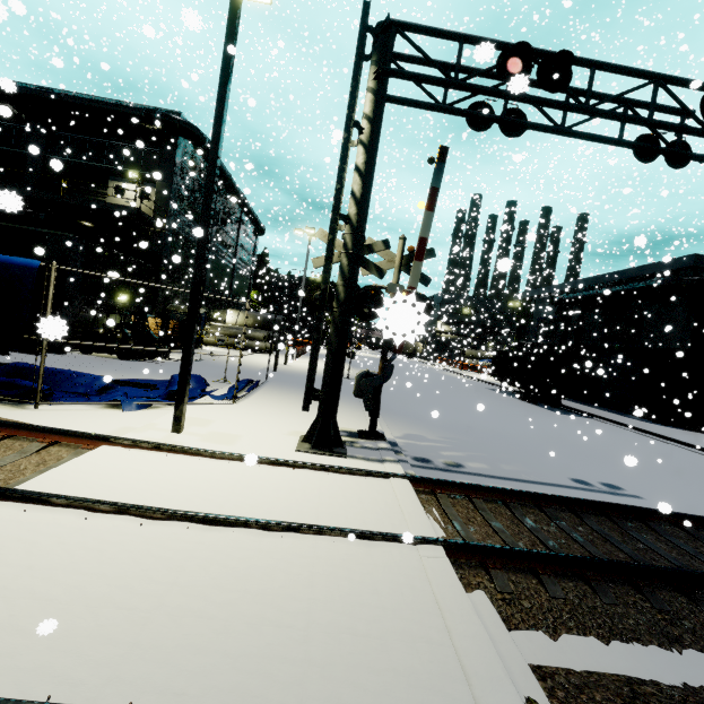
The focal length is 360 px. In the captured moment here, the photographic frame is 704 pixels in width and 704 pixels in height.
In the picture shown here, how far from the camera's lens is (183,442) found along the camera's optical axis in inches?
270

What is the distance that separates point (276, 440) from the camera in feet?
25.7

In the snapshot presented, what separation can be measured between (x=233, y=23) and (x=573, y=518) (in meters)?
11.3

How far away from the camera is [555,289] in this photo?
108ft

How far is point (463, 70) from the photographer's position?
7.97m

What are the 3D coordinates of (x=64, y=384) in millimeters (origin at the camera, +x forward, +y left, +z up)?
(9335, 7433, -854)

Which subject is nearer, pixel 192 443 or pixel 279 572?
pixel 279 572

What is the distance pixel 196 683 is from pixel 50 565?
1896mm

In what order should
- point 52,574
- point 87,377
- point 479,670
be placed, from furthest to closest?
point 87,377 → point 52,574 → point 479,670

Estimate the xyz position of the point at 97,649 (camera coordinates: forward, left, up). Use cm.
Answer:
(254, 179, -210)

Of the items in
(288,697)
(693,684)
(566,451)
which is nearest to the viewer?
(288,697)

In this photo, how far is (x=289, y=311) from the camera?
66567 millimetres

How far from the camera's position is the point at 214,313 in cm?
3547

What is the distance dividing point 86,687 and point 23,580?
135 cm

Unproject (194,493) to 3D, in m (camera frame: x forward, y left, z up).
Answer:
(4.97, 2.16, -1.95)

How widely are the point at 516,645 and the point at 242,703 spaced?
258 cm

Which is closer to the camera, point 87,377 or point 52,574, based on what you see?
point 52,574

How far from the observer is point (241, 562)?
3700 mm

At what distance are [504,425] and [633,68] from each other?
39.8 ft

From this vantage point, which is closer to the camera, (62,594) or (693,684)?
(62,594)

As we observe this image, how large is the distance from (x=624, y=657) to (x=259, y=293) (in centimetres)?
6636

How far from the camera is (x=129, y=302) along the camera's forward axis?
2082 centimetres

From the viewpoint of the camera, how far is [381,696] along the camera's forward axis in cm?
253
